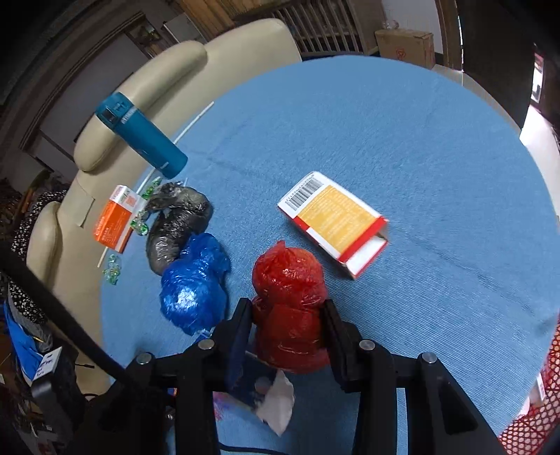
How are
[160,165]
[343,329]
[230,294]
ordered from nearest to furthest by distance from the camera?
[343,329] < [230,294] < [160,165]

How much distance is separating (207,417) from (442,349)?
157 mm

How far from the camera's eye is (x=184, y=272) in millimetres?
179

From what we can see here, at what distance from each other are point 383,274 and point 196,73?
71.9 cm

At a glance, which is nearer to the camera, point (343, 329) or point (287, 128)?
point (343, 329)

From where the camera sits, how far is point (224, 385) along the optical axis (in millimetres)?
63

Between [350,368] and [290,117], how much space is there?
34.6 cm

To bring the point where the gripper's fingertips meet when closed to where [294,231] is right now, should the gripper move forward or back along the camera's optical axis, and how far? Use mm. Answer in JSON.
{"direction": "forward", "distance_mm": 79}

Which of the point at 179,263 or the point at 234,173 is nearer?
the point at 179,263

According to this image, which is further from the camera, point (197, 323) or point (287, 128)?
point (287, 128)

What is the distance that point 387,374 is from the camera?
0.189 ft

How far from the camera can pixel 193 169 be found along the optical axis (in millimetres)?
354

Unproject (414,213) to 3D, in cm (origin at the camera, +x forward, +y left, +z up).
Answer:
(16.5, -11.7, 3.1)

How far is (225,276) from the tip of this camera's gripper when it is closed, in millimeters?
110

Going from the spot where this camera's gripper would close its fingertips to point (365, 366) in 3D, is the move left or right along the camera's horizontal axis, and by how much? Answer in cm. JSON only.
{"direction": "right", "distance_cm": 3.0}

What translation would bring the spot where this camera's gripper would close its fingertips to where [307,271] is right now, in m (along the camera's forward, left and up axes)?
(-0.018, -0.011, 0.024)

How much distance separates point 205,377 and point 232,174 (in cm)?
27.8

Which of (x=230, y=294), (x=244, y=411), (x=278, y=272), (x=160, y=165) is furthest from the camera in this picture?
(x=160, y=165)

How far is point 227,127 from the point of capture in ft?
1.23

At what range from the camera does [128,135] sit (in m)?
0.28

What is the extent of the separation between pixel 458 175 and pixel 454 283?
0.12m

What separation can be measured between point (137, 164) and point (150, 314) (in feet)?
1.66

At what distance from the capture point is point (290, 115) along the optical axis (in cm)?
30.5

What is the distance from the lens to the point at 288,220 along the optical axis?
21.7 cm

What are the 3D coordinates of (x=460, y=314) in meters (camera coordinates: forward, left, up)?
(0.116, -0.134, -0.051)

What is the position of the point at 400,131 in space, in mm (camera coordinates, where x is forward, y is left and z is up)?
(207, -144, 142)

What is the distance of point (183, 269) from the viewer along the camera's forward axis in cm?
18.0
